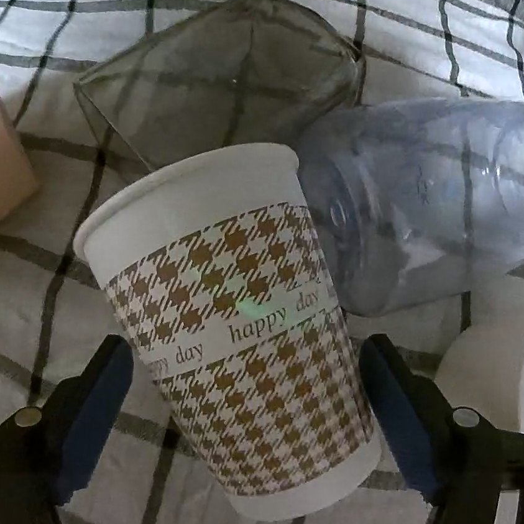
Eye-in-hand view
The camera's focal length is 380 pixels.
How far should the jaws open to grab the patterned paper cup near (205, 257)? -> 4.9 centimetres
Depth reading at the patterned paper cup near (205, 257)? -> 8.0 centimetres
